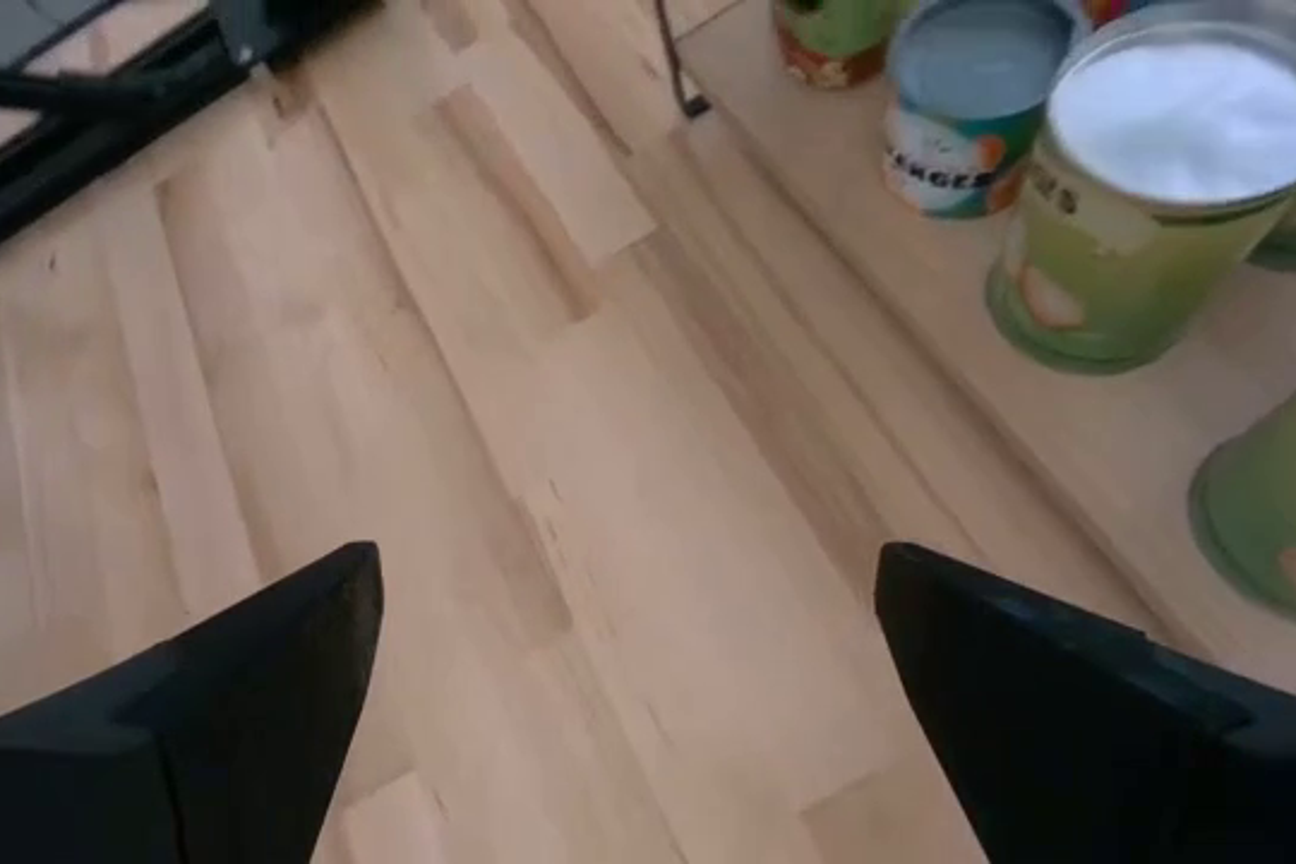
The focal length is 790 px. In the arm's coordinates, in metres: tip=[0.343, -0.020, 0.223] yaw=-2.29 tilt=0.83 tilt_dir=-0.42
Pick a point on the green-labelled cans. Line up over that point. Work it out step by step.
Green-labelled cans: pixel (1150, 202)
Spot straight below the gripper: (775, 718)
Gap right in the image ≈ 0.117 m
Gap up in the image ≈ 0.111 m
Image right, in the arm's axes = (cos(yaw), sin(yaw)) = (cos(-2.29), sin(-2.29)) = (-0.659, -0.752)
Image up, in the arm's axes = (-sin(yaw), cos(yaw)) = (0.752, -0.659)
Move = gap right · image right + gap up · image up = 0.117 · (-0.659, -0.752) + 0.111 · (0.752, -0.659) = (0.006, -0.161) m
Target = tip + move = (0.343, -0.020) + (0.006, -0.161) = (0.349, -0.181) m
Length of the move = √(0.006² + (-0.161)²) = 0.161 m
Lined up before moving (within 0.02 m)? 0.161 ≥ 0.02, so no
